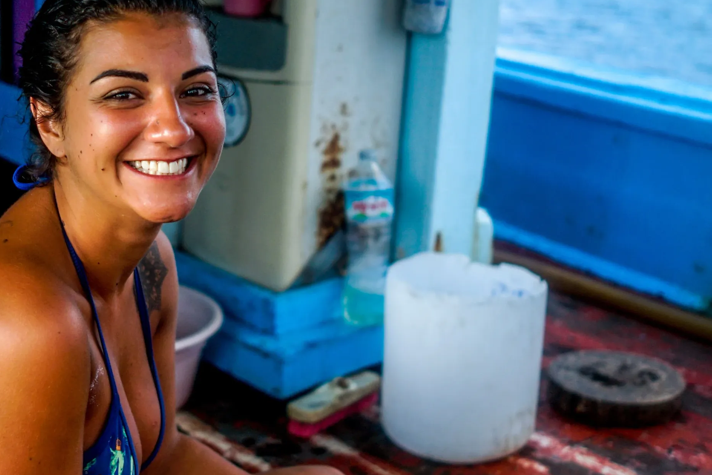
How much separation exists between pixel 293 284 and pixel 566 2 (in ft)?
92.3

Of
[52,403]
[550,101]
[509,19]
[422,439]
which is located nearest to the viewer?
[52,403]

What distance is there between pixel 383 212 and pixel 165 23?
180 centimetres

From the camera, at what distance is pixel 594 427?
3378mm

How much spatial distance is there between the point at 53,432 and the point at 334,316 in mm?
2042

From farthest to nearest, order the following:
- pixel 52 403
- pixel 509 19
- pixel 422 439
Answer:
1. pixel 509 19
2. pixel 422 439
3. pixel 52 403

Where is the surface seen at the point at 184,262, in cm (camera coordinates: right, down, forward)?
(-59, 9, 365)

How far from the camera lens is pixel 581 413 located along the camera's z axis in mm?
3384

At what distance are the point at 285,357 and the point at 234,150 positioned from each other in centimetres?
69

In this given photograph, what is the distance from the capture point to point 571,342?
396 cm

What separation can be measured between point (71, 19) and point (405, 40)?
189 centimetres

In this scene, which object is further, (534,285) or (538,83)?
(538,83)

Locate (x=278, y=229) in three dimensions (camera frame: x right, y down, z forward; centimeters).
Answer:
(-24, -3, 334)

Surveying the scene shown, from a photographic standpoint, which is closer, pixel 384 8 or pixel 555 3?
pixel 384 8

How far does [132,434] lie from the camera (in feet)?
5.96

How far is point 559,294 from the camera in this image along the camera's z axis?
4368 millimetres

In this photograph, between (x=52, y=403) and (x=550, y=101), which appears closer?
(x=52, y=403)

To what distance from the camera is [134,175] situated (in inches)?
65.4

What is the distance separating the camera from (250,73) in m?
3.27

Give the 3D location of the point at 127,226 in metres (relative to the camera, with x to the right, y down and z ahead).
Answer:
(-0.37, -0.02, 1.72)

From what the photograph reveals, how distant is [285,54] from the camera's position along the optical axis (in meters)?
3.18

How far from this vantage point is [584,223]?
469cm

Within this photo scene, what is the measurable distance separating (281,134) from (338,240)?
42cm
